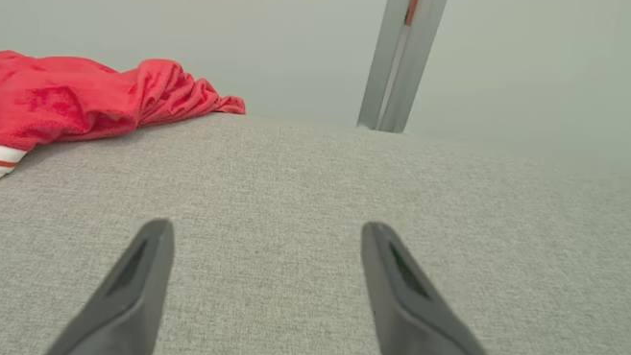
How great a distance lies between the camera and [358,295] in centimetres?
25.2

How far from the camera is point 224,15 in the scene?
69.5 centimetres

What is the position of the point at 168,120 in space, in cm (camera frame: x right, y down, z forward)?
(-12.7, -5.0, 39.8)

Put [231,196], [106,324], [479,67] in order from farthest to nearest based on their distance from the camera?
[479,67] → [231,196] → [106,324]

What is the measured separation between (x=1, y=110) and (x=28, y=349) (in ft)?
0.615

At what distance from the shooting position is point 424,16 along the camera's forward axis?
0.716 meters

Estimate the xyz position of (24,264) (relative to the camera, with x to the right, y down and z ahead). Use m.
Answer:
(-0.152, 0.045, 0.226)

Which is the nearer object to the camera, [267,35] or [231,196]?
[231,196]

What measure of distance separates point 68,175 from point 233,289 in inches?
5.94

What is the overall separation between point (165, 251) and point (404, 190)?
11.05 inches

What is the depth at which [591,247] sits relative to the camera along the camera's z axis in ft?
1.099

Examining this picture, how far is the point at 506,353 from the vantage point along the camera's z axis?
0.238m

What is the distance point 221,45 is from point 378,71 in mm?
245

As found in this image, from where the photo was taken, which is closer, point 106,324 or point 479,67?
point 106,324

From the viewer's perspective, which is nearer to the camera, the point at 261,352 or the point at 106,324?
the point at 106,324

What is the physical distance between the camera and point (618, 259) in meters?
0.327

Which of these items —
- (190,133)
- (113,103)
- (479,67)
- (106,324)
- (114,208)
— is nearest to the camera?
(106,324)

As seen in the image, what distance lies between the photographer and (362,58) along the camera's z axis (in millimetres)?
745

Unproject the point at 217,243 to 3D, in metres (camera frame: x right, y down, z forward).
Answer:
(-0.056, 0.038, 0.266)

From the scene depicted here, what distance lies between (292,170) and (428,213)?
10.1 cm

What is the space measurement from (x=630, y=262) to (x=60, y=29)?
73.8 centimetres

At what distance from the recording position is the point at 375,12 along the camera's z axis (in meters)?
0.713

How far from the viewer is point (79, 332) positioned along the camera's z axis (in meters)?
0.069
